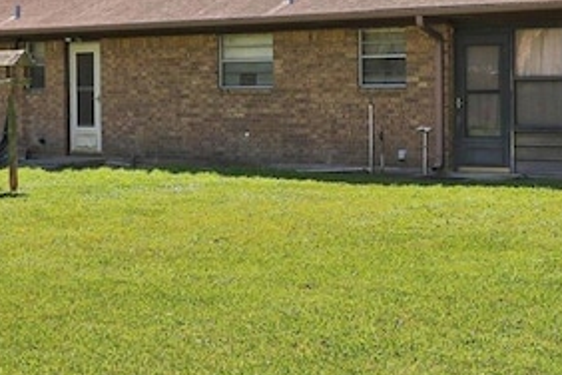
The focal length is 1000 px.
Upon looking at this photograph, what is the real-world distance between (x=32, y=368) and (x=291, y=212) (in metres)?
5.38

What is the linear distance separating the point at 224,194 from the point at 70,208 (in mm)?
1866

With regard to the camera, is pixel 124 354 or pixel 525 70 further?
pixel 525 70

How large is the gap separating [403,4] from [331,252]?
7294mm

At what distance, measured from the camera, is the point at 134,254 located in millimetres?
8066

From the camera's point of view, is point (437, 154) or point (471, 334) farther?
point (437, 154)

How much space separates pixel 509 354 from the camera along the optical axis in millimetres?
4883

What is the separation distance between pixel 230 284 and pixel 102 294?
810mm

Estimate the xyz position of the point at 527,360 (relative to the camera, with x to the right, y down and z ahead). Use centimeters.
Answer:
(118, 83, 477)

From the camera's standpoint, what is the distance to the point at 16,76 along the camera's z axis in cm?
1415

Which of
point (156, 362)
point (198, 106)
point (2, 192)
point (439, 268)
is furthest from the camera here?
point (198, 106)

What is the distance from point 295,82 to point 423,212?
6.19 metres

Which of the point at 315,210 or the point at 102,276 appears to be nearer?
the point at 102,276

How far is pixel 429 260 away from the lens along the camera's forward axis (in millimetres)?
7346

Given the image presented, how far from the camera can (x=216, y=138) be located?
54.9ft

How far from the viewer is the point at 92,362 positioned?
5.12 meters

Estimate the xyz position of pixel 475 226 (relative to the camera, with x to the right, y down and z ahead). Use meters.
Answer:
(1.76, 0.36, 9.00)

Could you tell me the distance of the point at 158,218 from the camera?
33.2ft

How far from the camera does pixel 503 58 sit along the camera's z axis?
1404 cm

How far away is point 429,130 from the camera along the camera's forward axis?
1443cm

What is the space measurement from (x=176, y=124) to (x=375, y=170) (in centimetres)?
399

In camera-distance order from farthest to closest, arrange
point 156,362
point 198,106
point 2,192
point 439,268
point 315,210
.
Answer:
point 198,106, point 2,192, point 315,210, point 439,268, point 156,362

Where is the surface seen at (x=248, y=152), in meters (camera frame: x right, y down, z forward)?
(-0.52, -0.57, 16.42)
